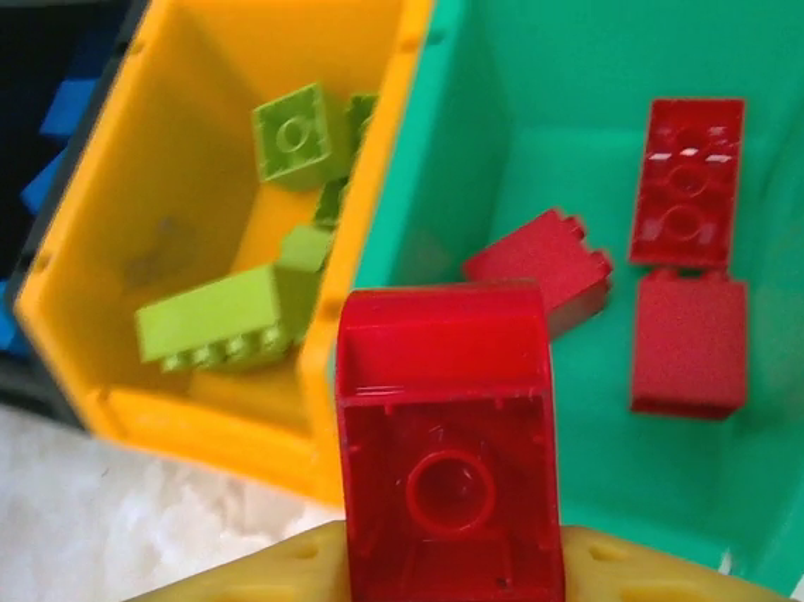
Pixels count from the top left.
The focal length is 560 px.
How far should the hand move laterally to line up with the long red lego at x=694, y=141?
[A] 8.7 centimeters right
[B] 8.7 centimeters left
[A]
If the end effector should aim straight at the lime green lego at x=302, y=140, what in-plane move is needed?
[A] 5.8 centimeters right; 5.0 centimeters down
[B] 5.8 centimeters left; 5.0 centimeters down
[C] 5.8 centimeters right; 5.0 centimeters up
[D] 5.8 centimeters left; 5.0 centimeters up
[D]
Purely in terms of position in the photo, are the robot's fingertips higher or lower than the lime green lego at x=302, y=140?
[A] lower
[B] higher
[A]
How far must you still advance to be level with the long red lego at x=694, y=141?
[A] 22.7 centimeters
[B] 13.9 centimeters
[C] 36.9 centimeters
[B]
